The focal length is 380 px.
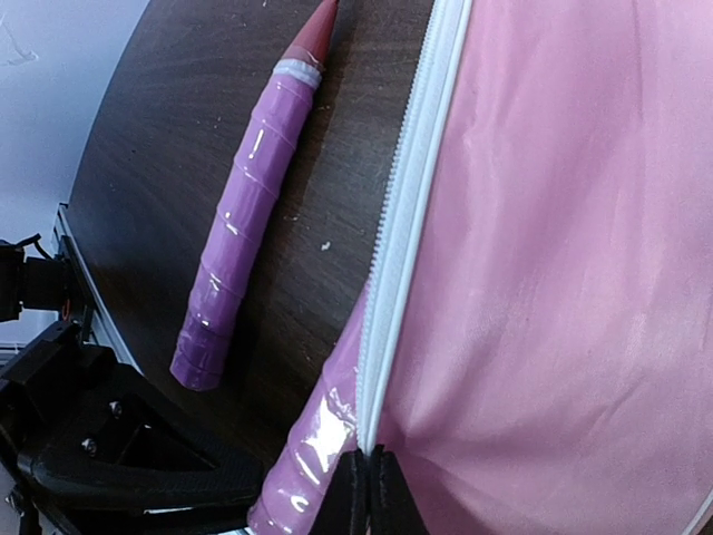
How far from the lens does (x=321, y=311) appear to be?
0.523 ft

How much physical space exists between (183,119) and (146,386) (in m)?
0.208

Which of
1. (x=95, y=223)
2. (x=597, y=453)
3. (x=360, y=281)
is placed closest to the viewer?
(x=597, y=453)

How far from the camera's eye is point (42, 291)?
32.5cm

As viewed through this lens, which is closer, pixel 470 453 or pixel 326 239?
pixel 470 453

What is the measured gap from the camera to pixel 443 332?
0.331 ft

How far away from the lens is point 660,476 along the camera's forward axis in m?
0.068

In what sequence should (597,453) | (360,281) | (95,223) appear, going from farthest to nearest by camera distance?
(95,223)
(360,281)
(597,453)

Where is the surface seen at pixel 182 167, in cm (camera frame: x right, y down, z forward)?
(-12.8, -7.0, 24.3)

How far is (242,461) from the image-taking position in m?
0.117

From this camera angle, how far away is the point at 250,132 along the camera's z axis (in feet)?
0.535

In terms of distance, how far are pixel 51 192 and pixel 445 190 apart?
25.38 inches

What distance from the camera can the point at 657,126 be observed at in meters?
0.078

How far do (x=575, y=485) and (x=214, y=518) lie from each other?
0.122 m

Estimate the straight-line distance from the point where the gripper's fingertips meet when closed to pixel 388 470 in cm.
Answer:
1.6

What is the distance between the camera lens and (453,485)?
0.101 metres

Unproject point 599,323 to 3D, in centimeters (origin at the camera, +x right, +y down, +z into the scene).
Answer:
(6.3, 1.5, 8.5)

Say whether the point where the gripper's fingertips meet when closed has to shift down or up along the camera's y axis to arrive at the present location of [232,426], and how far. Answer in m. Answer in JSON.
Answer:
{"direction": "down", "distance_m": 0.033}

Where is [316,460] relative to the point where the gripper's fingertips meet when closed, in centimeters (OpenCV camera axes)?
(-1.4, 0.0, 0.3)

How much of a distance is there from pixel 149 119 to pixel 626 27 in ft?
1.172

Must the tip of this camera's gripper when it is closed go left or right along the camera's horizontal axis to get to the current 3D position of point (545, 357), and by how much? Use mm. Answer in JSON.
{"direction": "right", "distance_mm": 48}

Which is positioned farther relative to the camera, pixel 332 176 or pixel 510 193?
pixel 332 176

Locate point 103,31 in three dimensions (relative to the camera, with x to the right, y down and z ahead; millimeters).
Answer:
(-383, -345, 392)

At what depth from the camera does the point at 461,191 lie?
0.101m

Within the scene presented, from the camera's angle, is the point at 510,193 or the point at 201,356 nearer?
the point at 510,193

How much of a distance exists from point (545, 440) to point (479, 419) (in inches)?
0.81

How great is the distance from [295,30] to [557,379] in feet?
0.727
